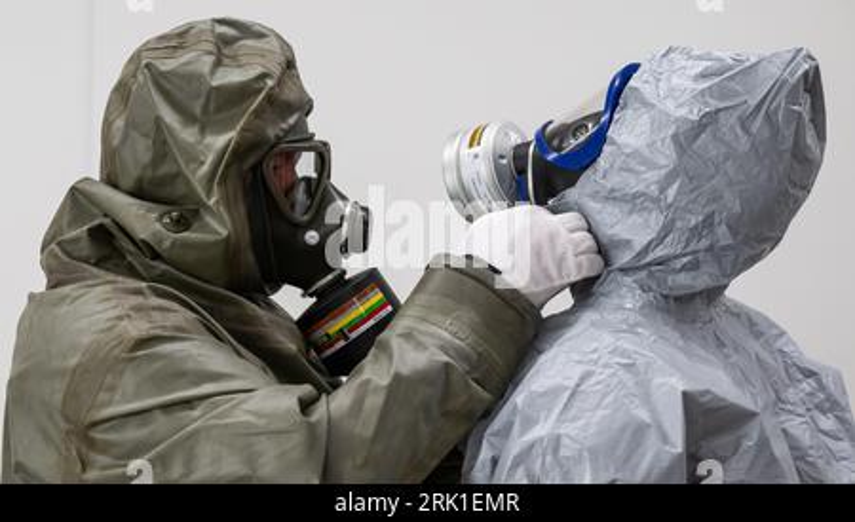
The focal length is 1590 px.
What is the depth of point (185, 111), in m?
1.702
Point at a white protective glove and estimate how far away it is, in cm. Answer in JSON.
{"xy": [536, 249], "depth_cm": 156.4}
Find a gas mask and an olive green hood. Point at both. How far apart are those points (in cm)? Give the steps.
Gas mask: pixel (318, 251), depth ~ 179.7 cm
Olive green hood: pixel (196, 143), depth ~ 168.7 cm
Difference in the image plane ~ 16.7 cm
Depth difference = 179.7 - 168.7 = 11.0 cm
Distance = sqrt(difference in the image plane**2 + depth difference**2) = sqrt(16.7**2 + 11.0**2) = 20.0 cm
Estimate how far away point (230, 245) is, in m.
1.697
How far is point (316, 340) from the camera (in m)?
1.837
